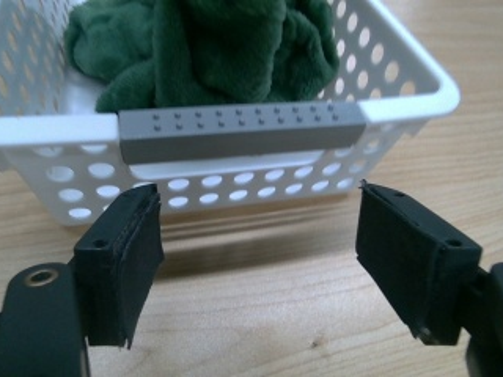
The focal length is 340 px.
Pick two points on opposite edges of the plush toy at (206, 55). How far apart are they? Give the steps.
Actual size ≈ 15.7 cm
Edge pixels: (68, 55), (335, 55)
Apparent size = 335 − 68 = 267 px
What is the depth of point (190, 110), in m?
0.11
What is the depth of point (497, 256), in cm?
17.7
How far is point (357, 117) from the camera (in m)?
0.11
